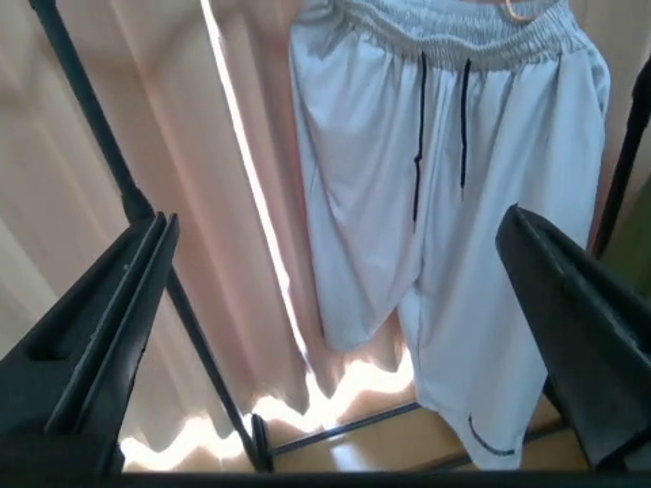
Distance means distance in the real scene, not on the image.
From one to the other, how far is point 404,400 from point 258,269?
552mm

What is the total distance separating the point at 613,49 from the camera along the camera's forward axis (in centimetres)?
71.1

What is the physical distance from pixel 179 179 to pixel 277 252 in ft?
0.750

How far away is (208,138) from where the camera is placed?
2.098ft

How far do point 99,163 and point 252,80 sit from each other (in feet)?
0.815

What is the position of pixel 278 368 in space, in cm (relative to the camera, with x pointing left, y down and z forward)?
(10.9, 28.7, 102.5)

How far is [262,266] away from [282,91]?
32.1 centimetres

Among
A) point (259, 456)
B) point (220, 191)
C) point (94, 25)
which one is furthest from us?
point (259, 456)

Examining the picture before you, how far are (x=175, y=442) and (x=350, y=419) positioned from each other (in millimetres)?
480

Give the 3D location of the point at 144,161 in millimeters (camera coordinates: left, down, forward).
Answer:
(266, -121, 638)

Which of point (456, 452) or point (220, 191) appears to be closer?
point (220, 191)

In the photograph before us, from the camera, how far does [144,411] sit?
1.041m

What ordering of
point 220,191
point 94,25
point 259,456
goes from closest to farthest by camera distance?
point 94,25 → point 220,191 → point 259,456

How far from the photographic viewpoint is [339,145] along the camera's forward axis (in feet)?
1.734

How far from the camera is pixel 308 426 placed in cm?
109.0

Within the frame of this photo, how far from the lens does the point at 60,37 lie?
404mm

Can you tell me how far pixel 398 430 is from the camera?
1.082 m

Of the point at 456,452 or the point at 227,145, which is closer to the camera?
the point at 227,145

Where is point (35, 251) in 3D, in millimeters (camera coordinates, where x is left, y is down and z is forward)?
(453, 11, 670)

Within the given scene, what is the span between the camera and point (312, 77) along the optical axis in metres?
0.494

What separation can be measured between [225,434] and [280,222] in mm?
649

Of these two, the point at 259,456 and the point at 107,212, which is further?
the point at 259,456

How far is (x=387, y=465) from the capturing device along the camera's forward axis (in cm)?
104.7
